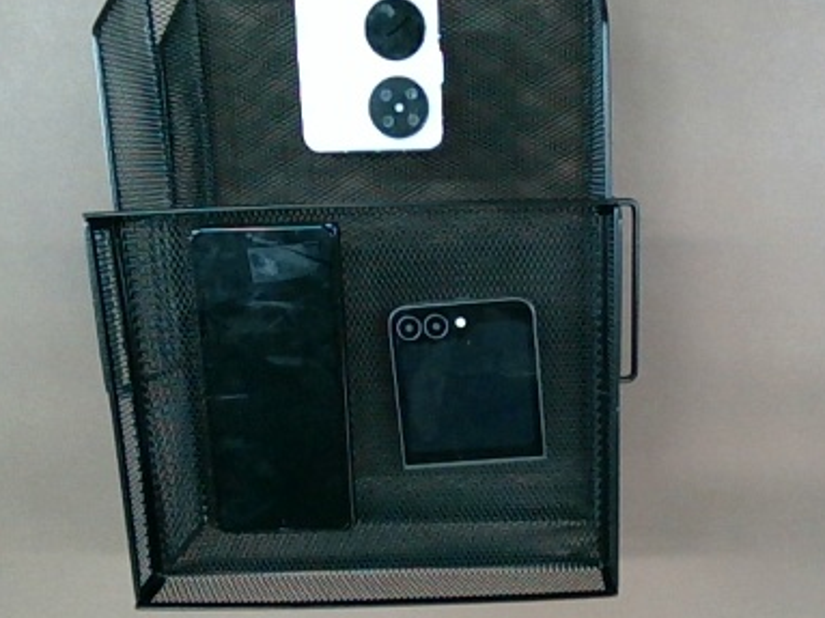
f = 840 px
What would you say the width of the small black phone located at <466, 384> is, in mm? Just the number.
70
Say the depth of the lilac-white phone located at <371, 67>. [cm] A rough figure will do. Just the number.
43
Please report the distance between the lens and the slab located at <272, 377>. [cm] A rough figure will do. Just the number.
42
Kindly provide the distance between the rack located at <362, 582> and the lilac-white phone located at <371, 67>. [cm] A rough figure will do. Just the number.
27
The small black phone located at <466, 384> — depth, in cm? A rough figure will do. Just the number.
41
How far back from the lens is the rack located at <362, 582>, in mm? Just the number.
435
